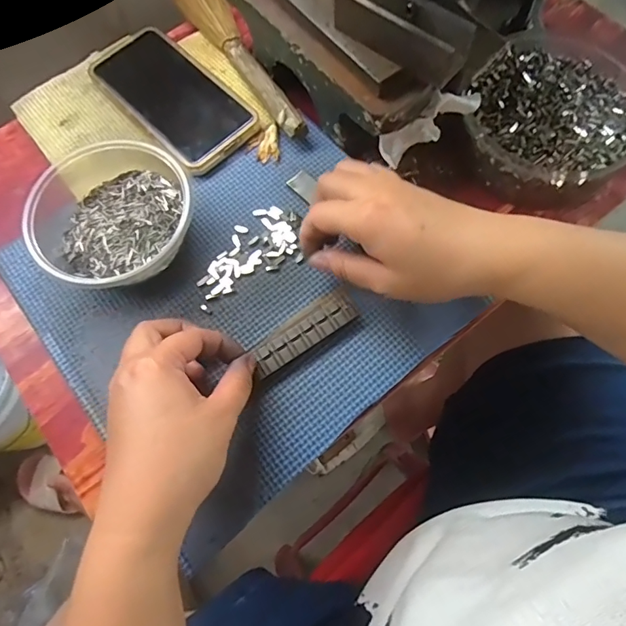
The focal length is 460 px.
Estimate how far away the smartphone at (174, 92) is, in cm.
39.4
